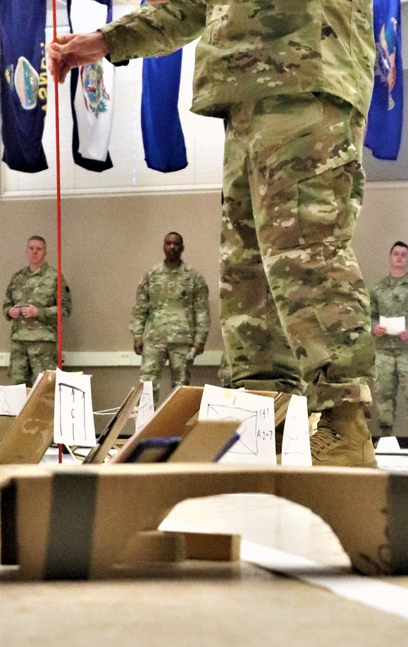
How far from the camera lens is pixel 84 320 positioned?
12483mm

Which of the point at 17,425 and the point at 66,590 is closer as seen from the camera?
the point at 66,590

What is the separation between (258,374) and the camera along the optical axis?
2854mm

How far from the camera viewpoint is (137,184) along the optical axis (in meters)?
12.3

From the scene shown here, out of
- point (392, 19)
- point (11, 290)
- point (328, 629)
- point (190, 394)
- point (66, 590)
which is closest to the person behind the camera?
point (328, 629)

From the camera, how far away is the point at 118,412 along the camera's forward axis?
206 cm

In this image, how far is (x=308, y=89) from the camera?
267cm

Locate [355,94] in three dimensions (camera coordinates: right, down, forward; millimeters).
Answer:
(329, -496, 2800)

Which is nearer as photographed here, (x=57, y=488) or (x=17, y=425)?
(x=57, y=488)

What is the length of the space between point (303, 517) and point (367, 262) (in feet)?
33.4

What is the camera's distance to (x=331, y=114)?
107 inches

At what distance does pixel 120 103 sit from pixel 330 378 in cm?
994

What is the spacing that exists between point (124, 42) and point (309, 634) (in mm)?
2158

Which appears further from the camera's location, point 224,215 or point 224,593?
point 224,215

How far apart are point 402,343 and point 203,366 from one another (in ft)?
6.30

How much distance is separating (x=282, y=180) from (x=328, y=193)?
4.0 inches

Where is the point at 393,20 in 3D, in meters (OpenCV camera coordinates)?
(1.49, -2.38, 10.12)

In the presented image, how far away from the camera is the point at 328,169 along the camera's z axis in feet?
8.76

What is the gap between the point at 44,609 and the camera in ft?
2.85

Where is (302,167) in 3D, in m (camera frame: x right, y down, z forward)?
(0.20, -0.32, 2.64)

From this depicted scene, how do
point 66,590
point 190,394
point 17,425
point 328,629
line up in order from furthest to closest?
point 17,425 > point 190,394 > point 66,590 > point 328,629

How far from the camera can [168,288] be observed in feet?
38.3

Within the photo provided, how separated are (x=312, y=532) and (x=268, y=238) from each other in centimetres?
128
